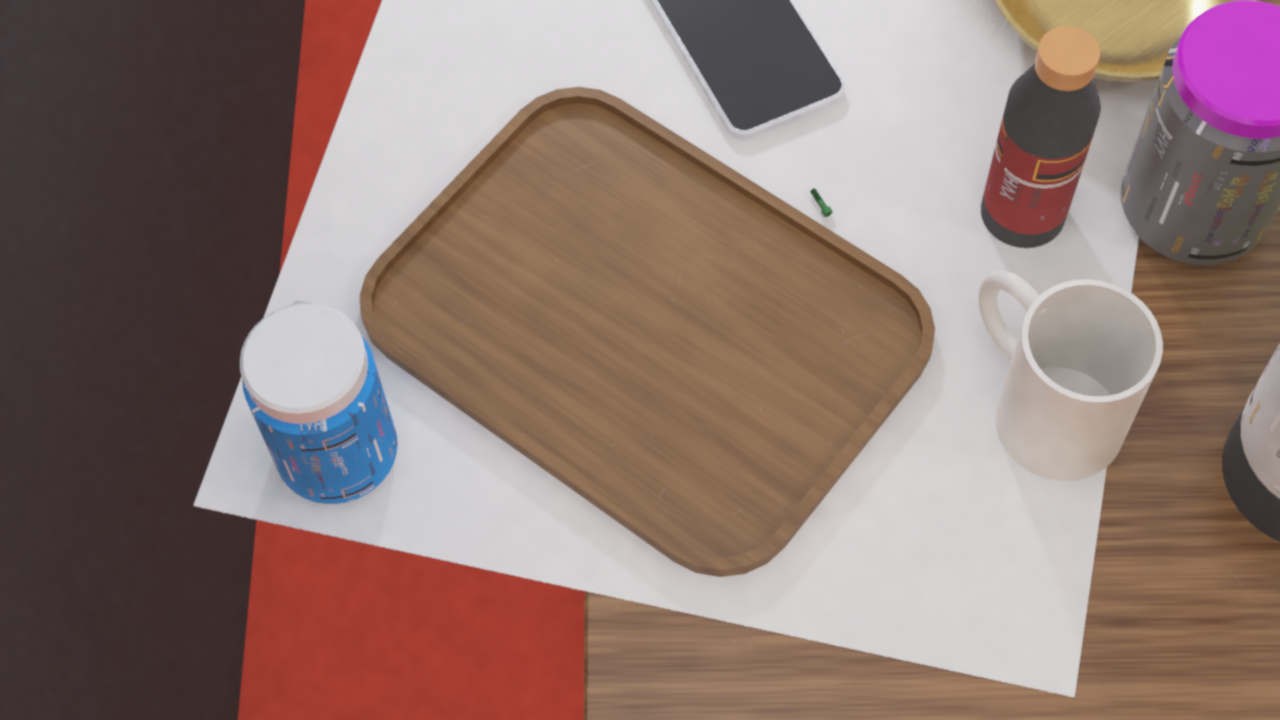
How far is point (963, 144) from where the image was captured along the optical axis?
1113 mm

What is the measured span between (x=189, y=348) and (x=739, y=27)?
0.669 m

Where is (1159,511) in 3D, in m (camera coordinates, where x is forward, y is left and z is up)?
(1.005, -0.269, -0.079)

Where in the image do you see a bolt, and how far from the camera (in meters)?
(821,203), 1.090 meters

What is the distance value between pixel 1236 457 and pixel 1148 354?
0.260 feet

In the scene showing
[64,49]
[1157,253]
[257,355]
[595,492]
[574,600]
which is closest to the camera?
[257,355]

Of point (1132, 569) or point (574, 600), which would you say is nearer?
point (1132, 569)

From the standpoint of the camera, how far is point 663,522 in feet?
3.294

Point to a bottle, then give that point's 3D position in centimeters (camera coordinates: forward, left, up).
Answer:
(1043,141), at (98.9, -20.6, 11.1)

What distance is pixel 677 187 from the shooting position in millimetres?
1100

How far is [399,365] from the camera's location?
105.1cm

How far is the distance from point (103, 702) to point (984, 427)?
2.237 feet

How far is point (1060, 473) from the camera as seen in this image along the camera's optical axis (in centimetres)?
100.6

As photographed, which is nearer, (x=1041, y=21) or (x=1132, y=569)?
(x=1132, y=569)

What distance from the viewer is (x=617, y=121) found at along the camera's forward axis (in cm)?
112.2

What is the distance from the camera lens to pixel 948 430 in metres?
1.029

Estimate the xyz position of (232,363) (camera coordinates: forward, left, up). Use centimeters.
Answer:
(177.5, 37.3, -0.3)

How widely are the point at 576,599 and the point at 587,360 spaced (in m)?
0.807

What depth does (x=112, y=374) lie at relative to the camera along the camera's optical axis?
1.394m
